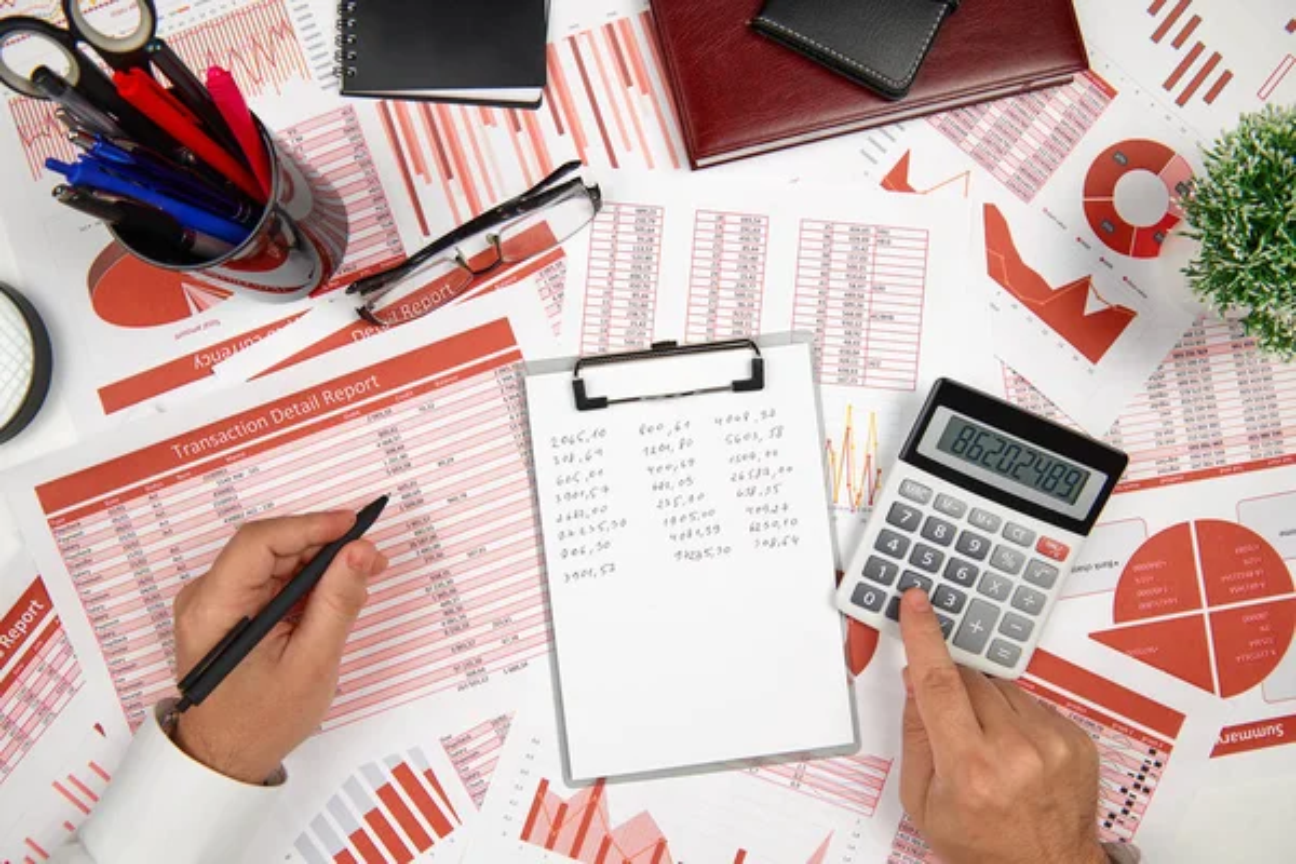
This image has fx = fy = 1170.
From the viewpoint of this photo, the clipboard at (687, 556) is 0.60 m away.
The distance between the lens and the pencil cup at (271, 243) is 0.53 m.
In camera coordinates, the black pen at (266, 616) has a depth of 0.55 m.
The real-world distance between the point at (670, 338) and the black pen at (266, 616) is approximately 0.24 m.
